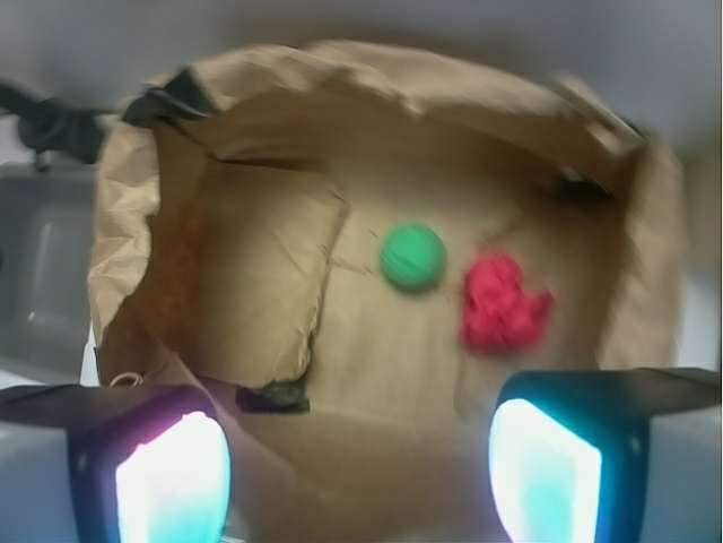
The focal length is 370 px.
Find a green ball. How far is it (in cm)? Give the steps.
Location: (412, 256)
Edge pixels: (380, 259), (445, 259)
Apparent span = 445 - 380 = 65 px
True span ~ 4.2 cm
Distance from the camera = focal length * true span / apparent span = 370 * 4.2 / 65 = 23.9 cm
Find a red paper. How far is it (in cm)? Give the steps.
Location: (503, 303)
Edge pixels: (503, 353), (512, 258)
Apparent span = sqrt((512 - 503)**2 + (353 - 258)**2) = 95 px
True span ~ 5.4 cm
Distance from the camera = focal length * true span / apparent span = 370 * 5.4 / 95 = 21.0 cm
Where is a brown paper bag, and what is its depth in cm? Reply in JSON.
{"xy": [227, 260], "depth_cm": 27.1}
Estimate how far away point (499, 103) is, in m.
0.16
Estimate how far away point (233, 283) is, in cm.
26.9
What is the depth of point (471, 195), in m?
0.26
